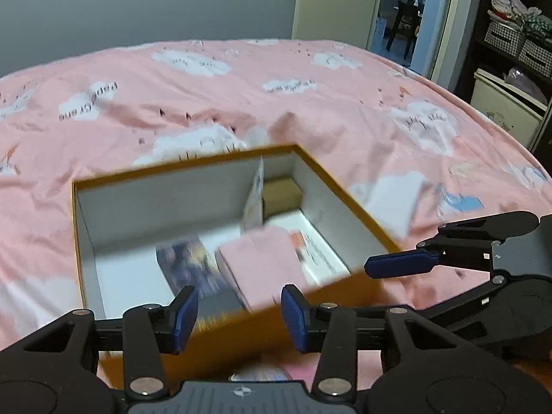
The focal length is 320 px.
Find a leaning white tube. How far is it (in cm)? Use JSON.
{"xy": [255, 201], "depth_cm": 39.1}
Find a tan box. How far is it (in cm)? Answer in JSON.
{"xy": [281, 194], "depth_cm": 43.2}
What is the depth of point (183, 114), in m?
0.637
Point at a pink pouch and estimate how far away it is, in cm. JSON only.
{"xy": [262, 267], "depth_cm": 35.5}
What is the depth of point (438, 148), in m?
0.584
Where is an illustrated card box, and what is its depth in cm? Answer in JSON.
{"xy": [187, 263], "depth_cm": 37.4}
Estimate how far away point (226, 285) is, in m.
0.354
